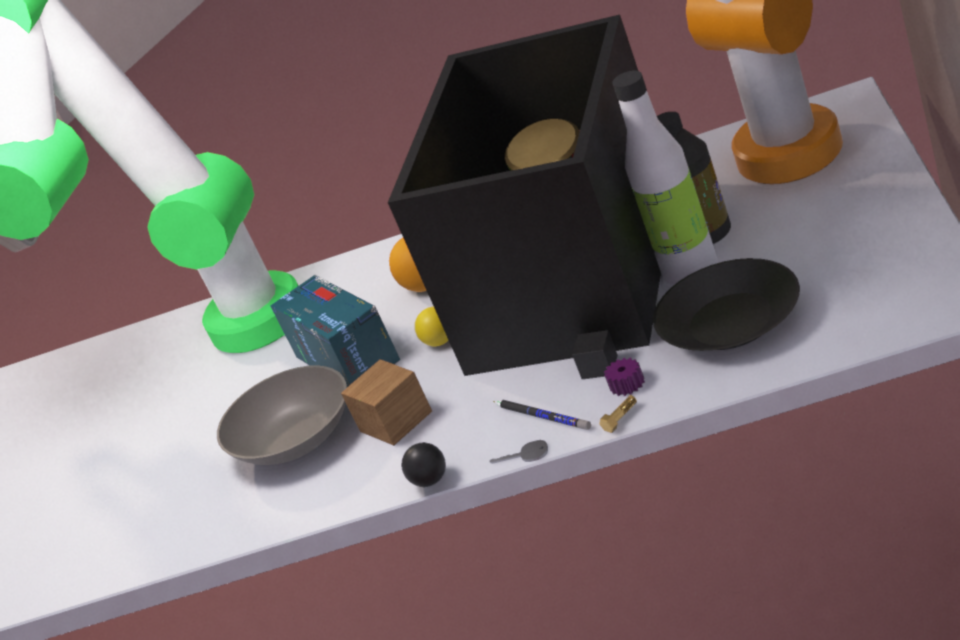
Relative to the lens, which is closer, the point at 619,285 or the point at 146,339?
the point at 619,285

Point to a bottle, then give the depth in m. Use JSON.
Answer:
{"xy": [662, 185], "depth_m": 1.624}

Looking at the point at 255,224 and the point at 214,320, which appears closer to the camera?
the point at 214,320

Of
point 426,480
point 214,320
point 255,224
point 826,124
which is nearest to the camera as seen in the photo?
point 426,480

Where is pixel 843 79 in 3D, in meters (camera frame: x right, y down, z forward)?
(0.746, -0.493, 3.349)

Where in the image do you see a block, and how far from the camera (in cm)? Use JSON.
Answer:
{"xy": [387, 402], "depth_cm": 162.0}

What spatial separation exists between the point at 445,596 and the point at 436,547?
0.390 ft

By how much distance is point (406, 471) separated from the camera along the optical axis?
1546mm

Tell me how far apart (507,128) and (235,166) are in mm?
312

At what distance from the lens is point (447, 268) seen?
5.295 ft

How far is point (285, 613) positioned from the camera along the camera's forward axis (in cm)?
259.2

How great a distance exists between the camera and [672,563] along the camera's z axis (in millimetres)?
2383

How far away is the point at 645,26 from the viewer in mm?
3874

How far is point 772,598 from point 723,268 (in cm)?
76.3

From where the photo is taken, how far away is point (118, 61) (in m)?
4.821

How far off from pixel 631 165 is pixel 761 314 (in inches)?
7.72

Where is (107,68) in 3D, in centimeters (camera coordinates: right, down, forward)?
(-39.9, -26.9, 174.7)

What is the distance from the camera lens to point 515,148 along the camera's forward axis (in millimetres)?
1756

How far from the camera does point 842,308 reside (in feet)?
5.144
